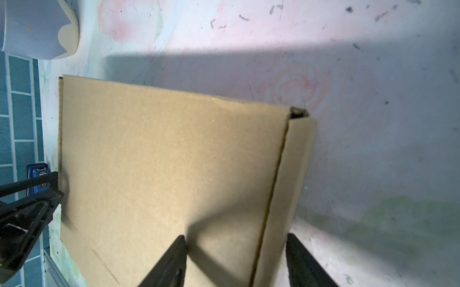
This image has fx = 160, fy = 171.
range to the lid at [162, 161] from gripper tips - 6.6cm
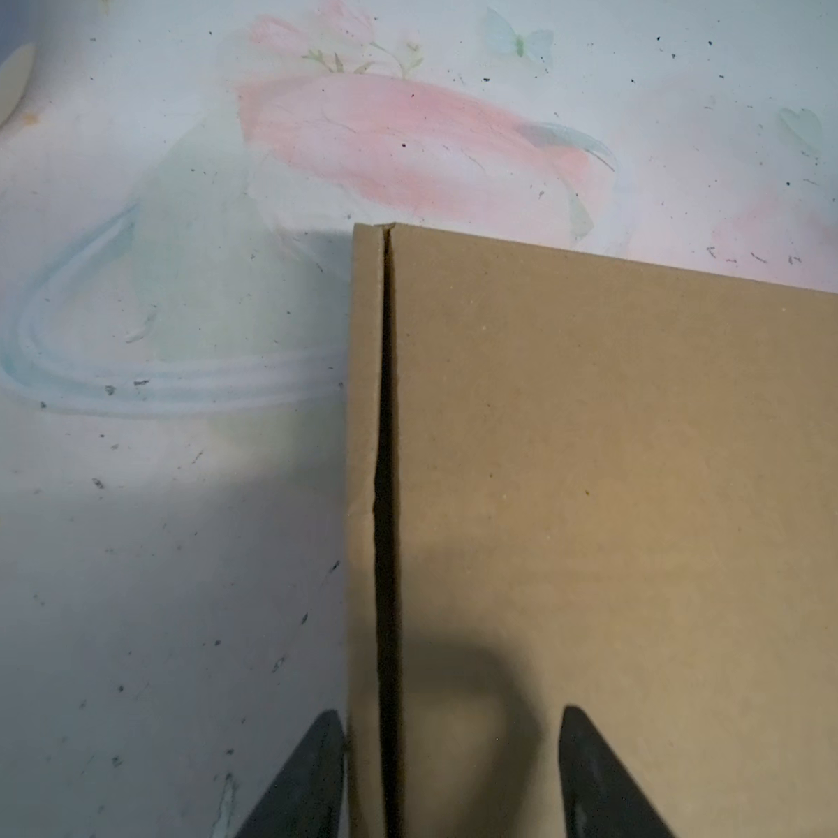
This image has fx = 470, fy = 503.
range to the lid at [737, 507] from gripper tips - 10.2cm
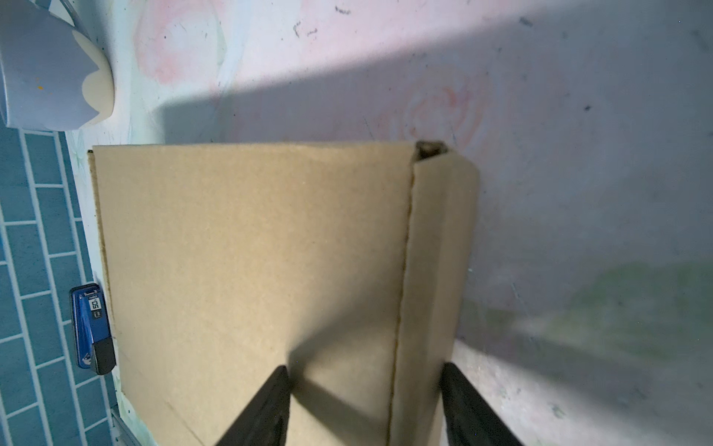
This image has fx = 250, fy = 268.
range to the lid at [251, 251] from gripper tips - 6.1cm
